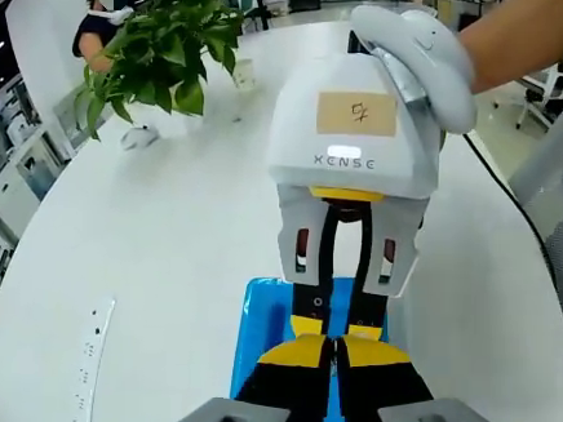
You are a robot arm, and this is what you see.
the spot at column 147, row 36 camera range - 38.6 centimeters
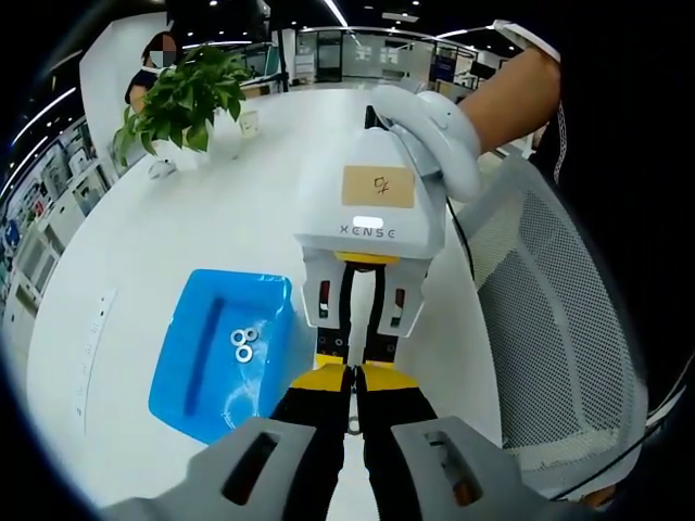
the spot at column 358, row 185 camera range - 7.9 centimeters
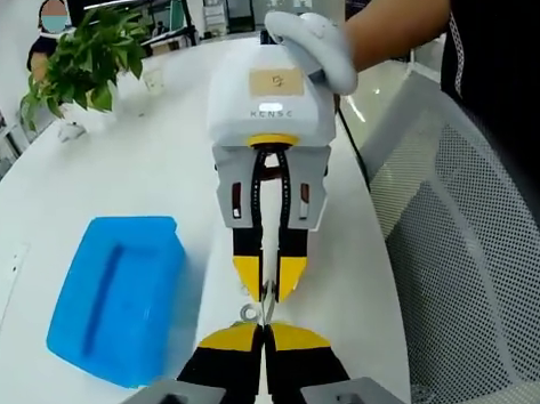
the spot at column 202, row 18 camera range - 459.5 centimeters
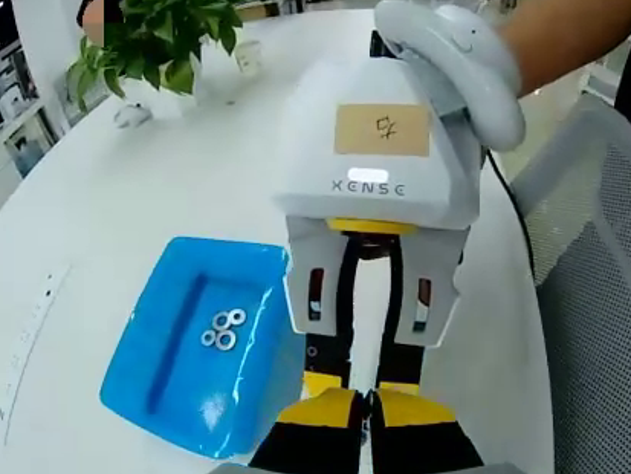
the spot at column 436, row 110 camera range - 8.3 centimeters
